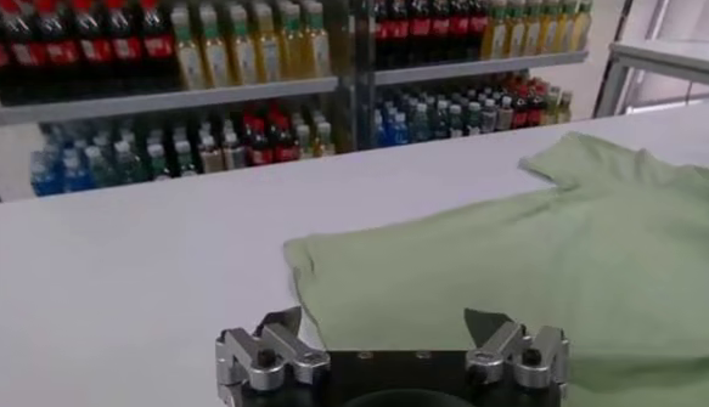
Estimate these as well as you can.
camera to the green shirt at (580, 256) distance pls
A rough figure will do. The green shirt at (580, 256) sits about 38 cm away.
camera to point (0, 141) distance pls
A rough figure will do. Point (0, 141) sits about 129 cm away.
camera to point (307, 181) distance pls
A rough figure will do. Point (307, 181) sits about 51 cm away.
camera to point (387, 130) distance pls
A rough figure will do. Point (387, 130) sits about 140 cm away.
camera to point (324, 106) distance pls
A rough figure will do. Point (324, 106) sits about 151 cm away.
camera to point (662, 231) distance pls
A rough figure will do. Point (662, 231) sits about 41 cm away.
